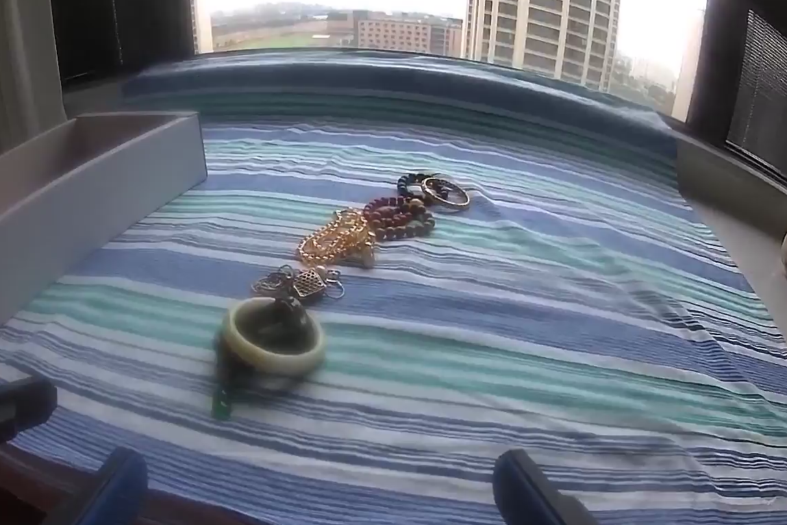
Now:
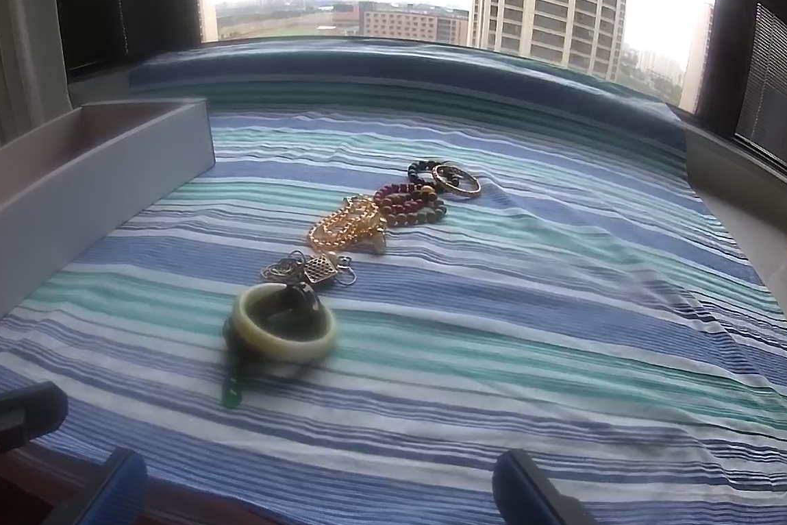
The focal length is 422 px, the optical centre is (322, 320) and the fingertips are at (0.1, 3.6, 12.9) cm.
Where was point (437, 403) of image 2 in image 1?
[424, 415]
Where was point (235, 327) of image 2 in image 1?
[225, 341]
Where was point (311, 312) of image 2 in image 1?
[299, 326]
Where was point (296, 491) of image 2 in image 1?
[285, 500]
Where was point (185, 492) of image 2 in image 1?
[176, 501]
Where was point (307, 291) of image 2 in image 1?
[296, 305]
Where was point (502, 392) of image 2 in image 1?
[488, 404]
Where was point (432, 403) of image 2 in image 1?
[419, 415]
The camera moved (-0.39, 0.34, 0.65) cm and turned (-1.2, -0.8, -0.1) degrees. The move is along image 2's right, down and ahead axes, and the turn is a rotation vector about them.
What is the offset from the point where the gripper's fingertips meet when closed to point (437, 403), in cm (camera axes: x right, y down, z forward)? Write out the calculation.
In image 1: (424, 415)
Lens distortion: small
With the camera's turn undone = (424, 415) rotated by (1.2, 0.8, 0.1) degrees = (430, 406)
Parallax in x = 430 - 437 = -7 px, too small to triangulate
Estimated depth ≈ 26.9 cm
Right of the camera ≈ 7.6 cm
Down from the camera ≈ 5.5 cm
Offset = (right, down, depth) - fingertips = (7.6, 5.5, 26.9) - (0.1, 3.6, 12.9) = (7.5, 1.9, 14.0) cm
Between the fingers? no
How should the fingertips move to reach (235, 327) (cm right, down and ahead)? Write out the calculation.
In image 1: (225, 341)
Lens distortion: small
With the camera's turn undone = (225, 341) rotated by (1.2, 0.8, 0.1) degrees = (231, 332)
Parallax in y = 332 - 327 = 5 px, too small to triangulate
Estimated depth ≈ 28.8 cm
Right of the camera ≈ -6.1 cm
Down from the camera ≈ 0.5 cm
Offset = (right, down, depth) - fingertips = (-6.1, 0.5, 28.8) - (0.1, 3.6, 12.9) = (-6.2, -3.1, 15.9) cm
Between the fingers? no
